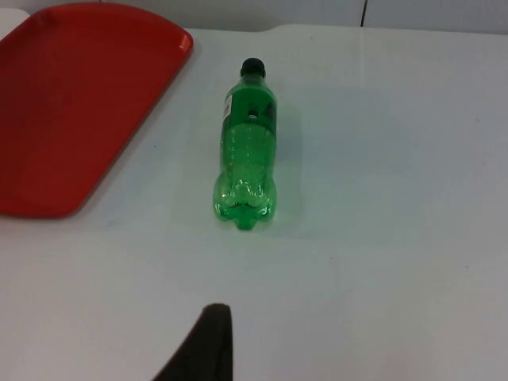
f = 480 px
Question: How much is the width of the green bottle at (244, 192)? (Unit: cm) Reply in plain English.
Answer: Around 5.6 cm across.

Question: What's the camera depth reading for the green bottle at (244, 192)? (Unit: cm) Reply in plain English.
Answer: Looks like 45.0 cm.

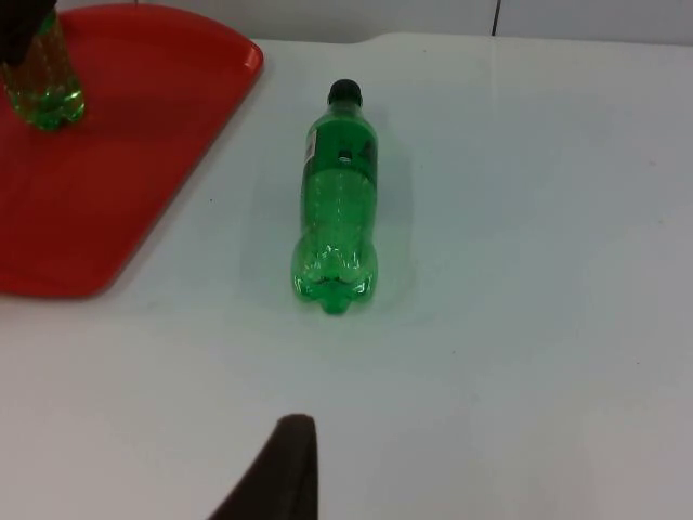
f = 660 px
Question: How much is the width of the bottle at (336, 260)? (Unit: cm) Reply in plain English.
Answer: Around 5.7 cm across.

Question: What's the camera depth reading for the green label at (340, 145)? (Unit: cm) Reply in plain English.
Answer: Looks like 51.3 cm.

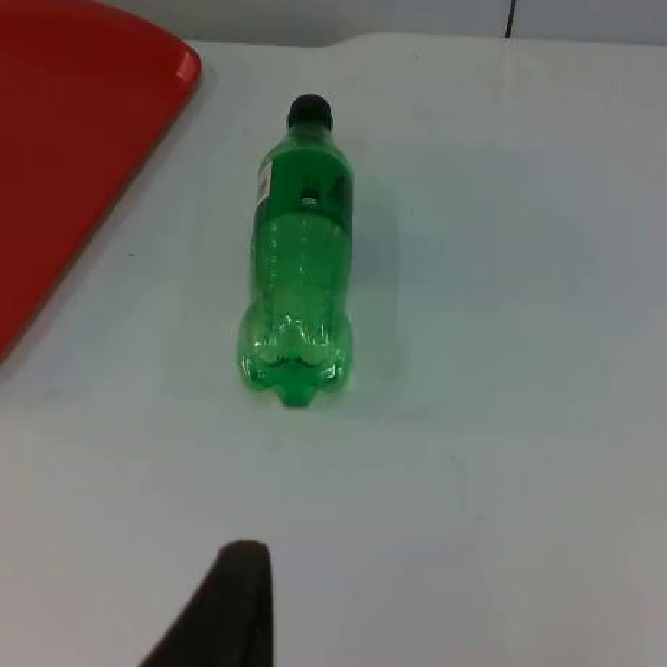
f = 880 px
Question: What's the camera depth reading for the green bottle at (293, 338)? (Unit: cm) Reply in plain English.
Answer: Looks like 45.0 cm.

